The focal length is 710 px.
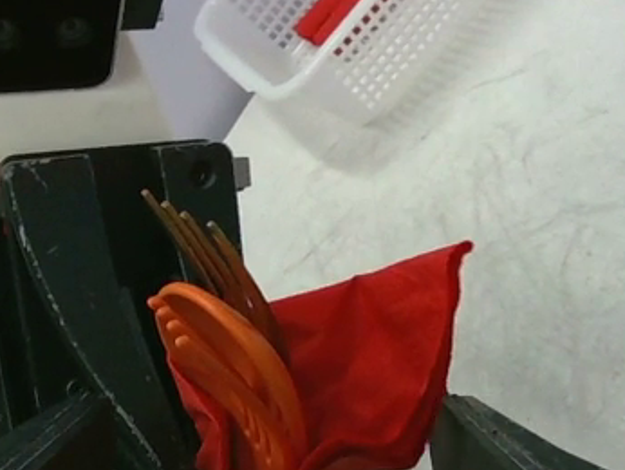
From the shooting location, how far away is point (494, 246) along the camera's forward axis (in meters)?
0.488

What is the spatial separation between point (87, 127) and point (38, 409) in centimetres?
7.8

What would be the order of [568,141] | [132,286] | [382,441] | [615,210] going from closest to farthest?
[382,441]
[132,286]
[615,210]
[568,141]

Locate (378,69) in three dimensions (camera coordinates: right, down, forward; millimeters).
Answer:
(54, -136, 609)

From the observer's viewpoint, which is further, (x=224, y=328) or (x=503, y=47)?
(x=503, y=47)

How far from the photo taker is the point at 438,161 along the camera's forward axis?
56.7cm

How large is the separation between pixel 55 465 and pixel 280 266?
52.9cm

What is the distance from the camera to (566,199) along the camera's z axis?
0.469 m

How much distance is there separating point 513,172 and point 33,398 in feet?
1.298

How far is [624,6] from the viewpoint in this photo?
52.2 cm

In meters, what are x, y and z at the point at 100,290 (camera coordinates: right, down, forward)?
(-0.051, 0.013, 0.169)

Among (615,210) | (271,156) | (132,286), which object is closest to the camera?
(132,286)

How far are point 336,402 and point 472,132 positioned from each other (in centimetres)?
46.1

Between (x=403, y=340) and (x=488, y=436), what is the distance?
23mm

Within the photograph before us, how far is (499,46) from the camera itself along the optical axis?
1.928 ft

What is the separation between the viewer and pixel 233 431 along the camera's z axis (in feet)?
0.424

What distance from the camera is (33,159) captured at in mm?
173

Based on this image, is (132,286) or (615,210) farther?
(615,210)

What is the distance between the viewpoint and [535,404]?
41.0 centimetres

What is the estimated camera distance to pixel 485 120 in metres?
0.555

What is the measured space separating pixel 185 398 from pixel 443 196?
1.408 ft

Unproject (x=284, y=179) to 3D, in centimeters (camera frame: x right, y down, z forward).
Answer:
(-2.8, -5.2, 69.7)

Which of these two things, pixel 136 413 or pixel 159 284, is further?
pixel 159 284
